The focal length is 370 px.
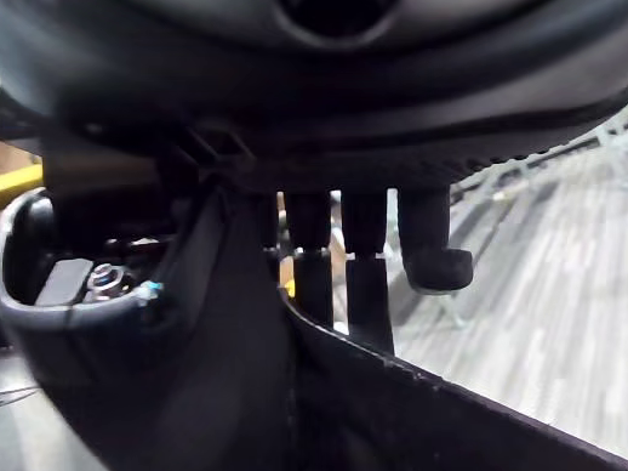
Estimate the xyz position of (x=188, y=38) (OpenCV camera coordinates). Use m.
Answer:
(-0.016, -0.026, 0.048)

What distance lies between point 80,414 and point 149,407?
0.01m

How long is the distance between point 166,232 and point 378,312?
0.09 metres

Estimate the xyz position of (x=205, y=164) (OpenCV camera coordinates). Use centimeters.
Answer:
(-1.8, -1.2, 6.2)

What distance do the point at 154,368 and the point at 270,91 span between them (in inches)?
1.88

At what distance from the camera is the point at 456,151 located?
0.209 ft

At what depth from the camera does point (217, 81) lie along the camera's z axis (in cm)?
5.2

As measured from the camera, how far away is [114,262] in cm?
6.0

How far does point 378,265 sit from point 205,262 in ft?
0.27

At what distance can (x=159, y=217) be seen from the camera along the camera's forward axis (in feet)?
0.20

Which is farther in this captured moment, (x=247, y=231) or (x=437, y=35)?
(x=247, y=231)

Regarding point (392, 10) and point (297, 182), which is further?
point (297, 182)

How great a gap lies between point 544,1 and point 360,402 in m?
0.07

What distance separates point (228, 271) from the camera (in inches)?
2.79

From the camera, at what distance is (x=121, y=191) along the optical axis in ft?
0.20

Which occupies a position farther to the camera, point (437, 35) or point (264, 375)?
point (264, 375)

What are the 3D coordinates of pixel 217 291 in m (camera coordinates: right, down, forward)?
(-0.018, 0.011, 0.068)

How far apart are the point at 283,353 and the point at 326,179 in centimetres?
3.8

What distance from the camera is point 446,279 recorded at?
0.388 ft

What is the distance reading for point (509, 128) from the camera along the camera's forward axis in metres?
0.06

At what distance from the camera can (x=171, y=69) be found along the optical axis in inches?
1.97
